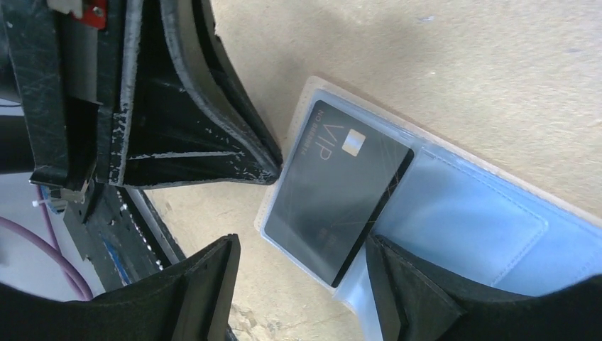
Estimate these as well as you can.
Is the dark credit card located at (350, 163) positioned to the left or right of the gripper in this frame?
Right.
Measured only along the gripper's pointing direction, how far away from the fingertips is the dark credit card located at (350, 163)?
About 0.032 m, forward only.
